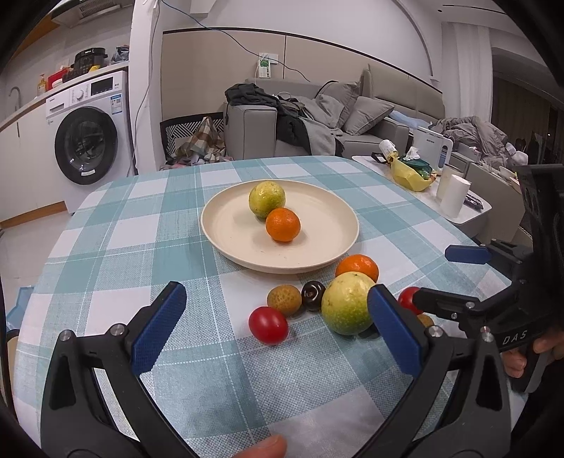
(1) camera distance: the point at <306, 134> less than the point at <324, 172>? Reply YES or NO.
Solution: NO
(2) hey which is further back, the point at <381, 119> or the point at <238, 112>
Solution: The point at <381, 119>
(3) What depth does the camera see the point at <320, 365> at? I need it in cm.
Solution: 13.8 cm
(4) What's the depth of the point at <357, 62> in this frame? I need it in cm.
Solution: 162.5 cm
